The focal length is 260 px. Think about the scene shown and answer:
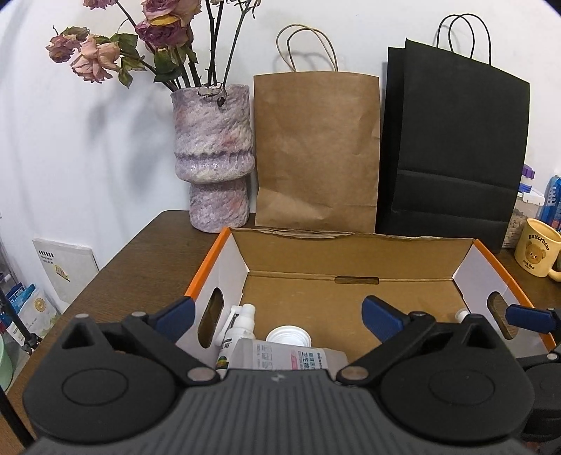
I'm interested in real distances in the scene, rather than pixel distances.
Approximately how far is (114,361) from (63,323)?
30.0 cm

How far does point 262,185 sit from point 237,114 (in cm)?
13.7

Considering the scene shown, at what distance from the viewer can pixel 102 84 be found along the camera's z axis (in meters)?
0.426

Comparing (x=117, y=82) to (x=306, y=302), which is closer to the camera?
(x=306, y=302)

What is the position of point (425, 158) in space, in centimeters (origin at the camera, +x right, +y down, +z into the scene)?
(21.4, -11.1, 32.9)

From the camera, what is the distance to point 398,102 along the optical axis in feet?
1.038

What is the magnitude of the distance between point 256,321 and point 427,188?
307mm

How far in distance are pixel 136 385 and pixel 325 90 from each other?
0.414m

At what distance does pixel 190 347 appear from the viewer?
18.0cm

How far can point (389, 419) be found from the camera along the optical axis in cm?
4.2

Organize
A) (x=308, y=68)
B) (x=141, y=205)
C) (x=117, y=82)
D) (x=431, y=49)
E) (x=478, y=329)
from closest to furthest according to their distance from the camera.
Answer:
1. (x=478, y=329)
2. (x=431, y=49)
3. (x=308, y=68)
4. (x=117, y=82)
5. (x=141, y=205)

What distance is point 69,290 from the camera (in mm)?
793

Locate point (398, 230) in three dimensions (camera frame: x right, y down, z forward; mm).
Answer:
(188, -5, 385)

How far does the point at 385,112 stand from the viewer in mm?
378

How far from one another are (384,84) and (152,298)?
1.602ft

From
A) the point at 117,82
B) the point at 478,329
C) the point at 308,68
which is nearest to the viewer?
the point at 478,329

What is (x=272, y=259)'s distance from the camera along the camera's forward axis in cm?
32.2

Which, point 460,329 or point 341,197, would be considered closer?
point 460,329

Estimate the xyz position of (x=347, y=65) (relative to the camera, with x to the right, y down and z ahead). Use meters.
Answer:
(0.118, -0.289, 0.374)

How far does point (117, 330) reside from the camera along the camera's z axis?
8.0 centimetres

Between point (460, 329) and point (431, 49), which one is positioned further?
point (431, 49)

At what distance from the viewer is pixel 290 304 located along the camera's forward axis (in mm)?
290

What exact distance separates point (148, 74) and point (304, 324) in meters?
0.539
